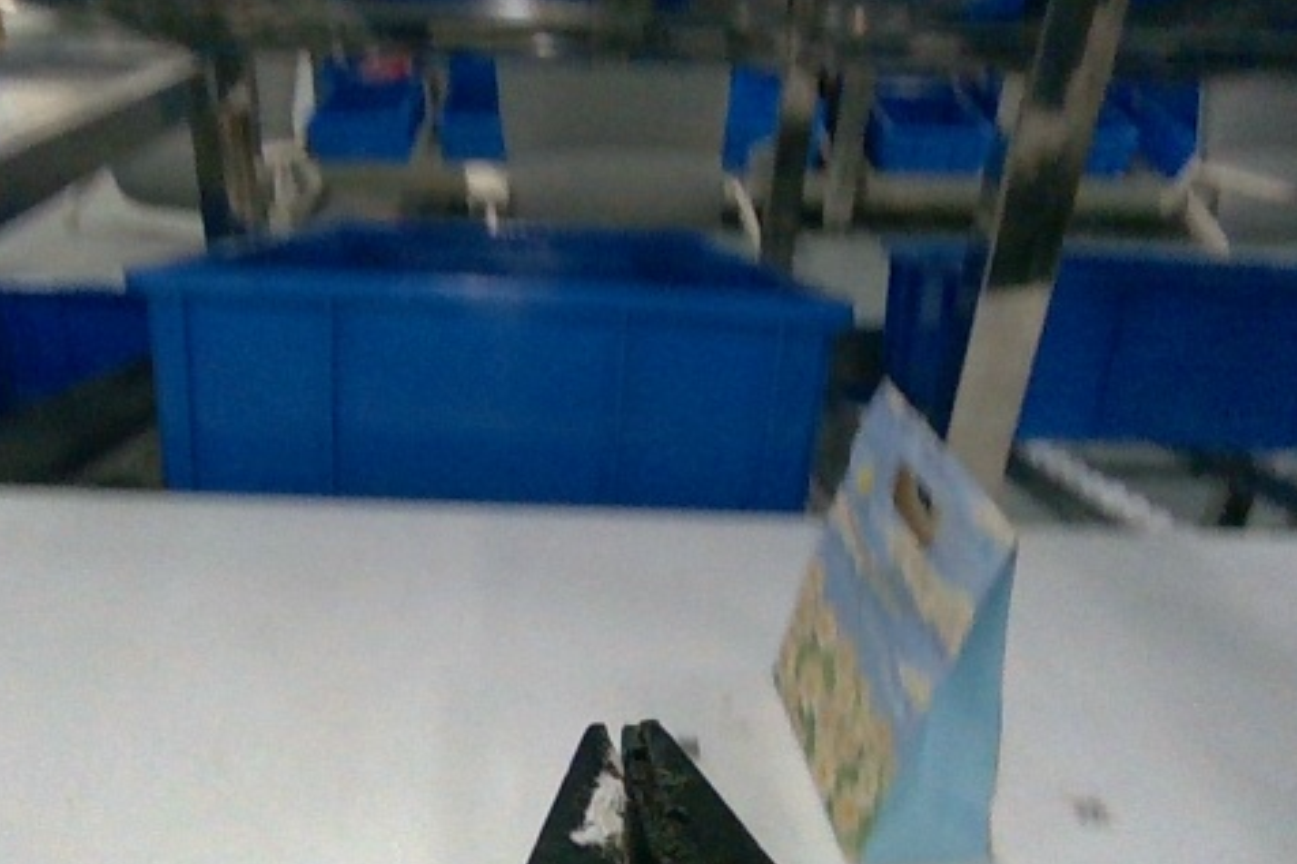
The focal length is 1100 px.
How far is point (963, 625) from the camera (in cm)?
37.2
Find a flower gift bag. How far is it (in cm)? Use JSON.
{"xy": [892, 650], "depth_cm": 41.7}
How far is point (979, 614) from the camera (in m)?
0.37
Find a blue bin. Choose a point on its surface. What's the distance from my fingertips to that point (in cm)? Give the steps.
Where the fingertips would meet: at (618, 769), depth ≈ 10.0 cm
Blue bin: at (361, 358), depth ≈ 72.2 cm
Forward = object depth - fingertip depth = 72.2 - 10.0 = 62.2 cm
Right of the fingertips ≈ -11.5 cm
Down from the fingertips ≈ -13.0 cm
Total distance = √(forward² + right² + down²) = √(62.2² + (-11.5)² + (-13.0)²) = 64.6 cm
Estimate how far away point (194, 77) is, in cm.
117.0
